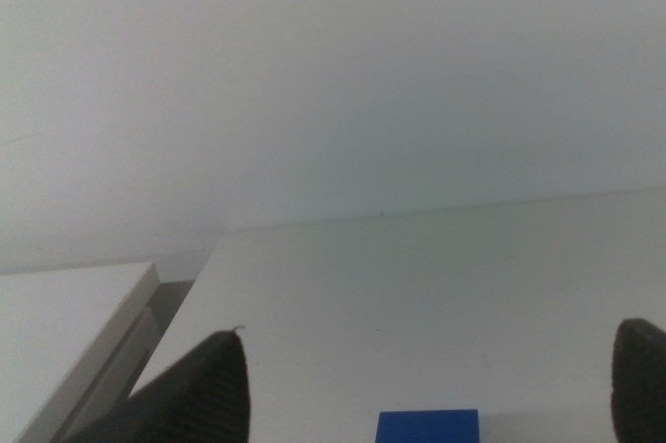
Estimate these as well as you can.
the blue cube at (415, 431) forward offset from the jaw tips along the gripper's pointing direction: 134 millimeters
